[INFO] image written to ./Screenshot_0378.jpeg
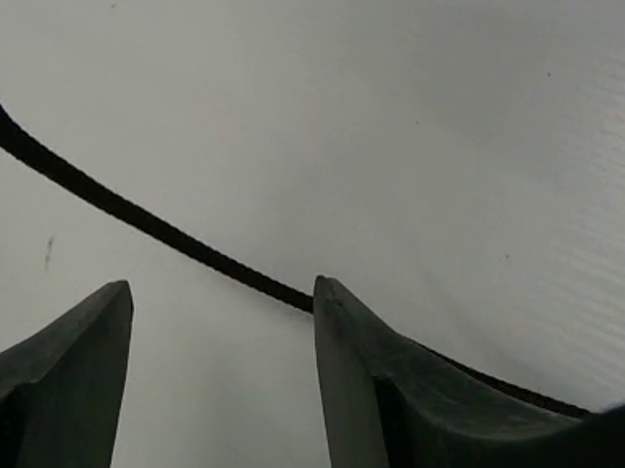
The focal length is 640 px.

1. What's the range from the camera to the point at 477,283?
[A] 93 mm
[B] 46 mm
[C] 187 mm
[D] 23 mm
[C]
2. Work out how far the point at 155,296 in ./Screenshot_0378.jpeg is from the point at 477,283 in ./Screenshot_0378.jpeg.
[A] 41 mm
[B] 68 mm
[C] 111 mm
[C]
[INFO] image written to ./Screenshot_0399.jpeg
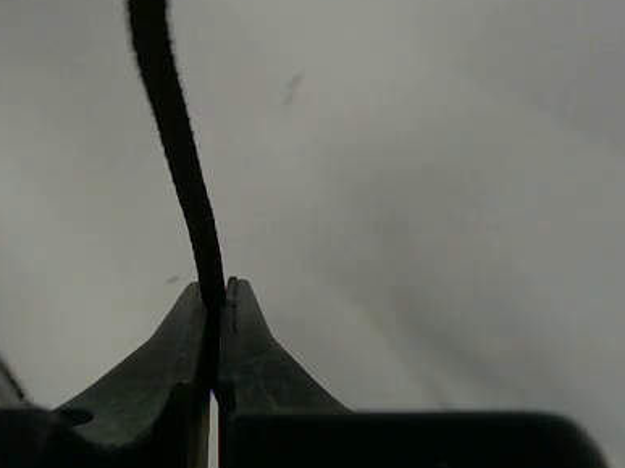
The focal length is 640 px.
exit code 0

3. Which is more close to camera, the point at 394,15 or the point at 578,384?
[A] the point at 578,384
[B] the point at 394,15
[A]
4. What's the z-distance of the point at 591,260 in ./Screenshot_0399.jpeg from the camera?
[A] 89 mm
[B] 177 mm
[B]
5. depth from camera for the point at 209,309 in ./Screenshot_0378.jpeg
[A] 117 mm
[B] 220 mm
[B]
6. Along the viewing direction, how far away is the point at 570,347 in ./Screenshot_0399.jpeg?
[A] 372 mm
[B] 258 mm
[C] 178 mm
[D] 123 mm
[C]
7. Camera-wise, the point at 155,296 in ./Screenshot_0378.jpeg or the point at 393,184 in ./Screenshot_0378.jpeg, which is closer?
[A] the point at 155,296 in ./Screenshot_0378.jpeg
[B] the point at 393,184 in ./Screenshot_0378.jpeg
[B]
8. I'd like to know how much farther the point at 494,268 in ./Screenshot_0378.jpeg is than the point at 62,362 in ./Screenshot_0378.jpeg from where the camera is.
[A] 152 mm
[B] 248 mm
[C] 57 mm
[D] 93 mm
[D]
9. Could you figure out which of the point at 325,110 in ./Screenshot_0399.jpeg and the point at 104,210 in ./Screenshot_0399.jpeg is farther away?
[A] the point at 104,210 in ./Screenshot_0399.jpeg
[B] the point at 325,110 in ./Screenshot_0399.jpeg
[A]
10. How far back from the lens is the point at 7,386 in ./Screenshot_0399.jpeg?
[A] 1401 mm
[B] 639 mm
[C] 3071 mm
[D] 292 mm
[D]
